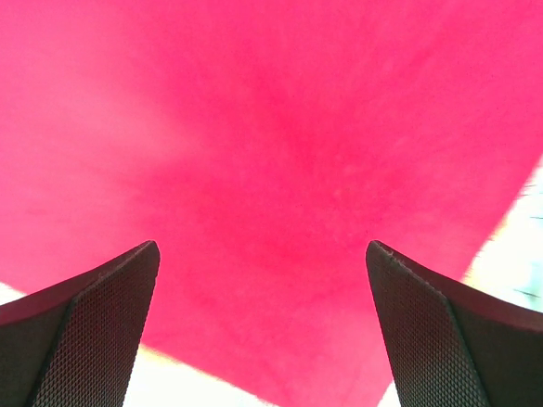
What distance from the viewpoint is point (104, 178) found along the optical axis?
237 mm

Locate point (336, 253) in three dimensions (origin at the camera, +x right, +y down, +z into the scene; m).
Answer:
(0.041, 0.032, 0.232)

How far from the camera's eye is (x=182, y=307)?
252 millimetres

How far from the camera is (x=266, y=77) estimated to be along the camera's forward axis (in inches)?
8.32

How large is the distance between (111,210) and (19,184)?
6.8cm

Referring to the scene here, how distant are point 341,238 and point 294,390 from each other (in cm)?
11.9

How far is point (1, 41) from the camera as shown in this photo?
0.222 meters

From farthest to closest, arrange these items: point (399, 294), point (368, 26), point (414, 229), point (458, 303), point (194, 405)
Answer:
1. point (194, 405)
2. point (414, 229)
3. point (368, 26)
4. point (399, 294)
5. point (458, 303)

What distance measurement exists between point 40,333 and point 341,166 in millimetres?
179

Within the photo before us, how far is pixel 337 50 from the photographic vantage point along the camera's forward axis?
205mm

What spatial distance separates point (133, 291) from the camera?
0.391 ft

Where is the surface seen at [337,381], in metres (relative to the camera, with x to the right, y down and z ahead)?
(0.046, 0.125, 0.254)

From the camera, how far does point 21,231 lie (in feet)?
0.828

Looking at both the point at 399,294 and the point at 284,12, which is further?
the point at 284,12

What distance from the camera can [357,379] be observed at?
0.252 metres

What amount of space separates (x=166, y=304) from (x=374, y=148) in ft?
0.568

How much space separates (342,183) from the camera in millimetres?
221

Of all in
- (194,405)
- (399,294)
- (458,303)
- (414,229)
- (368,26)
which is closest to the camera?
(458,303)

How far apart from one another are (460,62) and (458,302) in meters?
0.164

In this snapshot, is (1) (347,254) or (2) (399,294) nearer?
(2) (399,294)

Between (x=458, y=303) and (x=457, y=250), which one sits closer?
(x=458, y=303)

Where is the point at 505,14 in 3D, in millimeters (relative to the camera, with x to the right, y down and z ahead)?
(123, -100, 192)

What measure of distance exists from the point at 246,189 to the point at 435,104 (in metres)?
0.120
